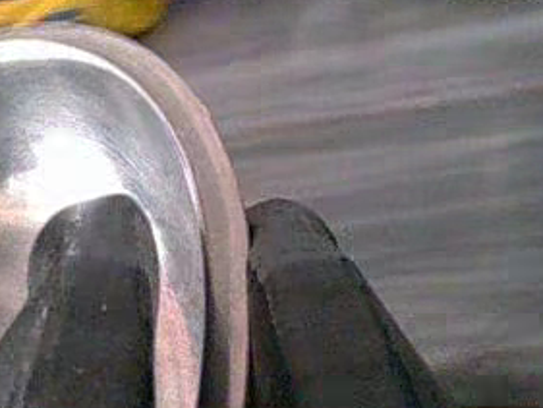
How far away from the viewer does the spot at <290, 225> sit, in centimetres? about 9.1 centimetres
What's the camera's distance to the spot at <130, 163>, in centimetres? about 13.7 centimetres
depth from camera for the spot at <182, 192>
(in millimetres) about 104 millimetres
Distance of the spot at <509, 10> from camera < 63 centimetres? yes
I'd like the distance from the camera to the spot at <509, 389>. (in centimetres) about 21.6 centimetres
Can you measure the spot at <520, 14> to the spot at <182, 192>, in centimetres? about 40.1 centimetres
